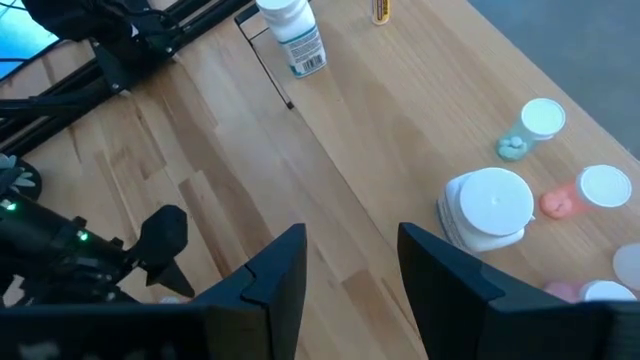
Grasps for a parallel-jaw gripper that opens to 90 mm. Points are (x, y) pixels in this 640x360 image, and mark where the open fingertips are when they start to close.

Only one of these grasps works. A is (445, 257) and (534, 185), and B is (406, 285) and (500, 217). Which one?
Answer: A

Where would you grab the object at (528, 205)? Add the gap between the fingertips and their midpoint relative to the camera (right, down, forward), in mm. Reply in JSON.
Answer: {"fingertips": [[447, 165], [515, 263]], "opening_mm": 73, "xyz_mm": [99, 20, 208]}

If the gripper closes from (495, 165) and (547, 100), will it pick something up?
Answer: Yes

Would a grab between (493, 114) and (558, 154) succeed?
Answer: Yes

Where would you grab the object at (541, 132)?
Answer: [[498, 113], [552, 156]]

